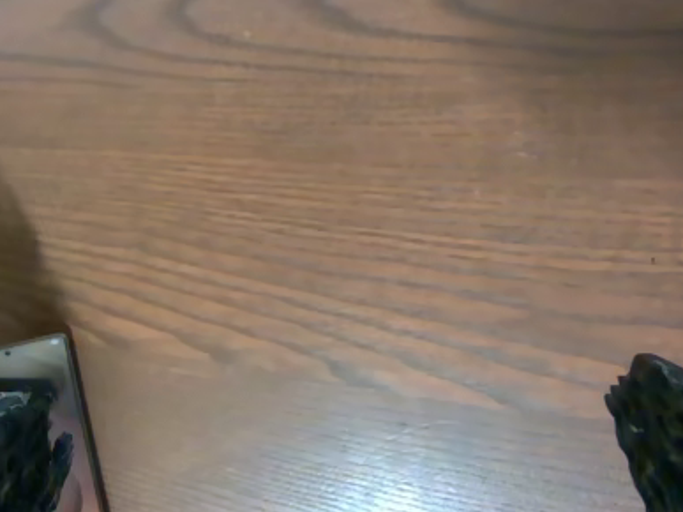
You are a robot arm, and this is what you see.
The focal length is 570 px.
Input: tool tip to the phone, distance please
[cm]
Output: 37.4
